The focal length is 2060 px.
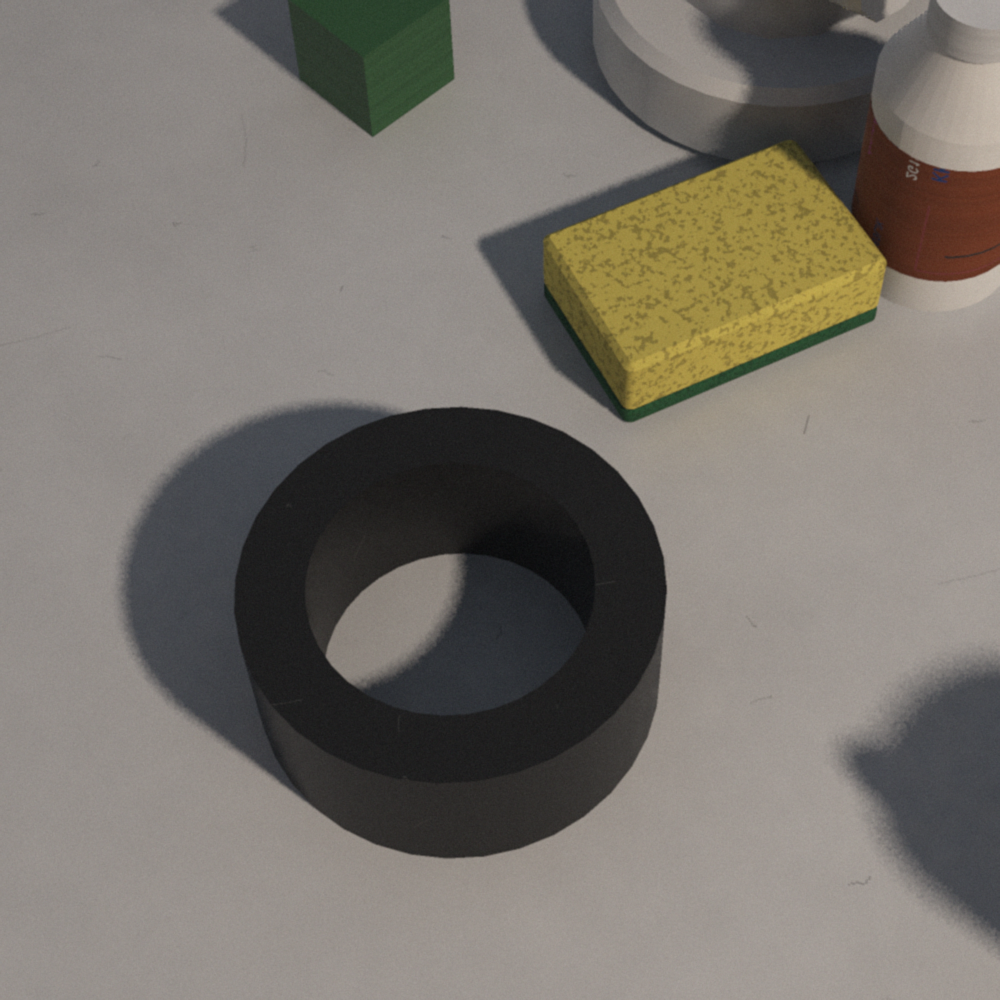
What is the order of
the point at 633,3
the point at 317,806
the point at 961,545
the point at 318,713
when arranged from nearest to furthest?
the point at 318,713
the point at 317,806
the point at 961,545
the point at 633,3

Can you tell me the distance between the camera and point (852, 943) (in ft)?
1.745

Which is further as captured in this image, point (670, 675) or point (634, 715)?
point (670, 675)

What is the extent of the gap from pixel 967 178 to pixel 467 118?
18.0cm

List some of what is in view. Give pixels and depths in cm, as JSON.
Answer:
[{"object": "sponge", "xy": [711, 279], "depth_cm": 61.3}]

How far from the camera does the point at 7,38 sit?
2.344ft

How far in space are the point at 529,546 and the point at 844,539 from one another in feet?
0.304

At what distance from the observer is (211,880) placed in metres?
0.546

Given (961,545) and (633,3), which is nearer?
(961,545)

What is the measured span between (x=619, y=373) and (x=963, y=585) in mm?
117

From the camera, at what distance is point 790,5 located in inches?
25.38

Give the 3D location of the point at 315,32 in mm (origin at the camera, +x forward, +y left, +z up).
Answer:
(669, 60, 152)

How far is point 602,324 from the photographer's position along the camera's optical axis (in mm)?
606

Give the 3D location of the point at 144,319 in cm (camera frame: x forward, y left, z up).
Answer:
(64.7, 11.2, 5.7)

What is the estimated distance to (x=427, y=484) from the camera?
0.565 metres

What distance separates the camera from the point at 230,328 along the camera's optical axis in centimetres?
64.4

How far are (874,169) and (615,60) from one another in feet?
0.359

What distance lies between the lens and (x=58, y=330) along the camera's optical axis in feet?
2.119
